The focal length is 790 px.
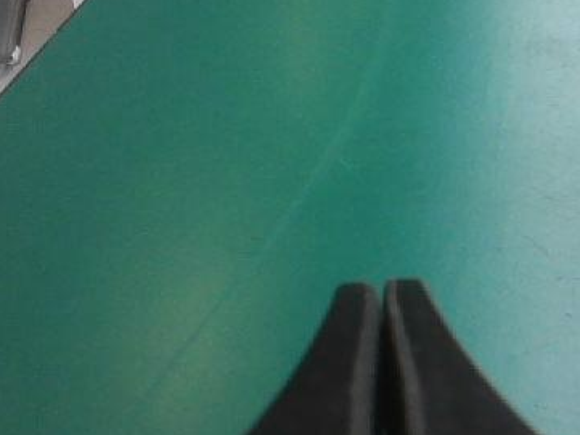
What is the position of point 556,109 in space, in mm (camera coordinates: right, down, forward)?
(134, -54, 387)

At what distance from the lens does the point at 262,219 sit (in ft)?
1.164

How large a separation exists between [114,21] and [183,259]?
7.77 inches

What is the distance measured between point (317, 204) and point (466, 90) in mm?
109

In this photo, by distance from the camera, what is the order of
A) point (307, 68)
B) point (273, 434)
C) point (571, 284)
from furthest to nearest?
point (307, 68), point (571, 284), point (273, 434)

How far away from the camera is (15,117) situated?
42.0cm

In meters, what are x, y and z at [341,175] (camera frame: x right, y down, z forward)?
(0.024, -0.019, 0.369)

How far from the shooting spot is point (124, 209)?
367mm

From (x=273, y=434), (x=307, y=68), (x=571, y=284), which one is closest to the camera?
(x=273, y=434)

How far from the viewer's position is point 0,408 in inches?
12.02

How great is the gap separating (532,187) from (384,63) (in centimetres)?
11.8

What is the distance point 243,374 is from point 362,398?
22.1cm

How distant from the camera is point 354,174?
368mm

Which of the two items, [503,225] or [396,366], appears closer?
[396,366]

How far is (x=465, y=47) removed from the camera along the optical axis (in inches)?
16.90

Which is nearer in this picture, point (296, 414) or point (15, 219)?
point (296, 414)

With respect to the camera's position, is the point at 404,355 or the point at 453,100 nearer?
the point at 404,355

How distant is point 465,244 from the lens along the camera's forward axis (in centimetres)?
33.3

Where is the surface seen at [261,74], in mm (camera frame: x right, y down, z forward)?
(-16, -77, 428)

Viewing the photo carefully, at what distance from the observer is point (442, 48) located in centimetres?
43.0

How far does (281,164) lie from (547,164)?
12.5cm

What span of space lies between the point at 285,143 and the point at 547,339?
6.16 inches

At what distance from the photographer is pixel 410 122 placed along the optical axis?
390mm
